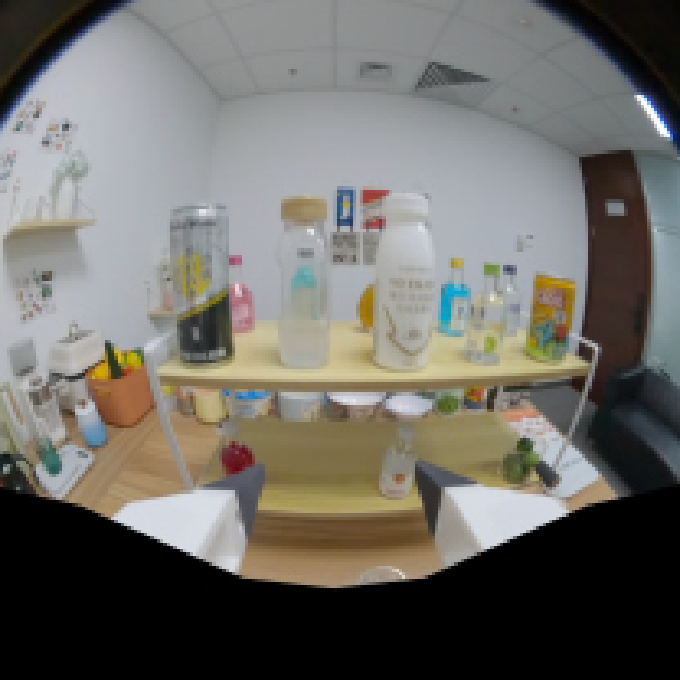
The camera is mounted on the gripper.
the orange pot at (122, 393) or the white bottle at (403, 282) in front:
The white bottle.
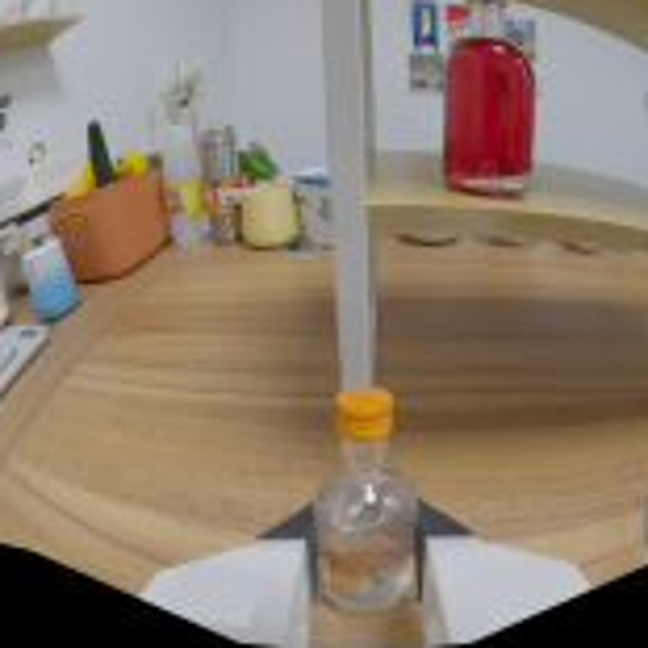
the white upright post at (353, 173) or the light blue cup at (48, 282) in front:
The white upright post.
